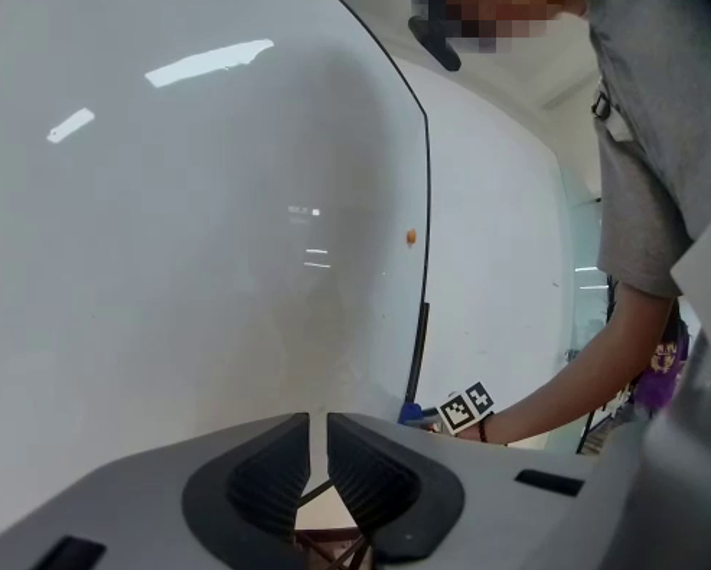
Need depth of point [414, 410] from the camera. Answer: approx. 46.6 cm
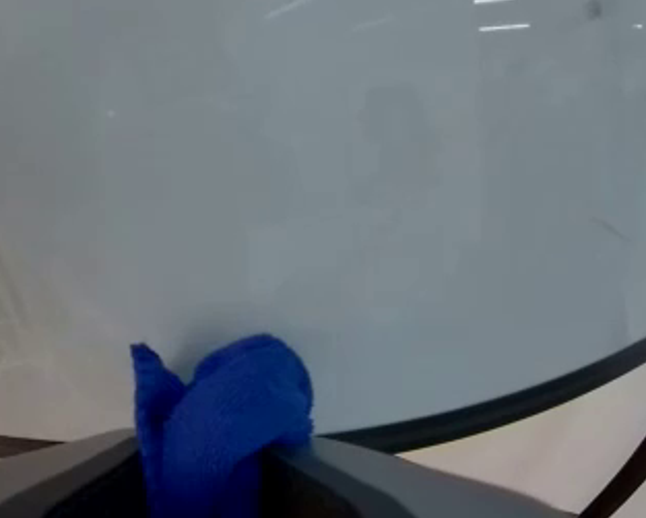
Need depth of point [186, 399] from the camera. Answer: approx. 8.1 cm
